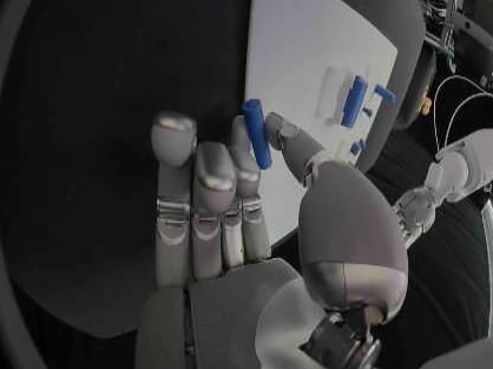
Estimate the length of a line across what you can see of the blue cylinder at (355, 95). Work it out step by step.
True size ≈ 6.3 cm
Opposite edges: (346, 127), (362, 77)
Apparent size = √((362 − 346)² + (127 − 77)²) = 52 px
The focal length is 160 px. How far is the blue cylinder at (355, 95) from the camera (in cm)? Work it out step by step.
Distance from the camera = focal length × true size / apparent size = 160 × 6.3 / 52 = 19.4 cm
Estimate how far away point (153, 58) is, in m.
0.083
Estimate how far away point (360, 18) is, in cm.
15.7
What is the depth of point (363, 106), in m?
0.274
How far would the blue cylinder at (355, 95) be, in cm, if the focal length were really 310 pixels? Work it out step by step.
Distance from the camera = focal length × true size / apparent size = 310 × 6.3 / 52 = 37.6 cm
